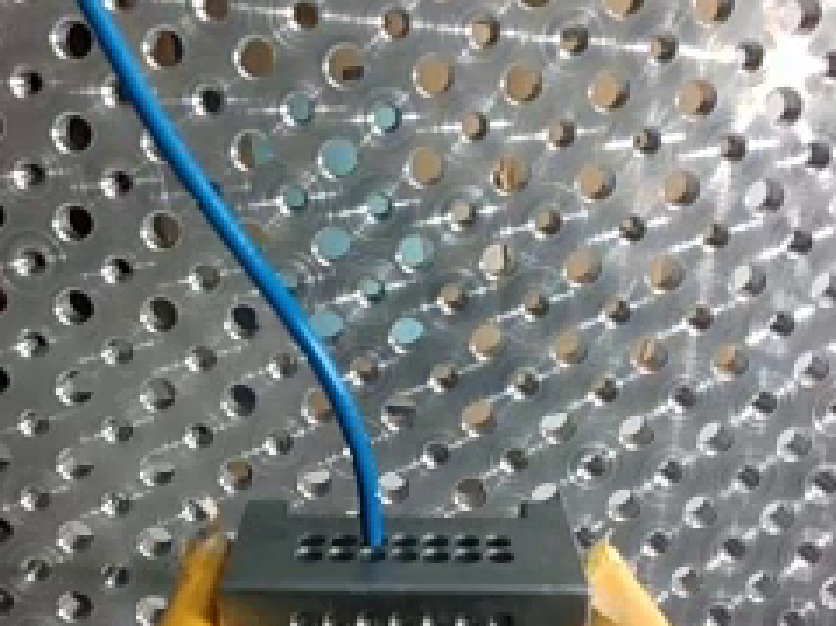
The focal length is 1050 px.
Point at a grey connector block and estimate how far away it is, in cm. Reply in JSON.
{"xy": [438, 610], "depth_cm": 12.8}
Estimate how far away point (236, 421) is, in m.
0.264
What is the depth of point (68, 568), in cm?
27.5
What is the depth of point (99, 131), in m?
0.241
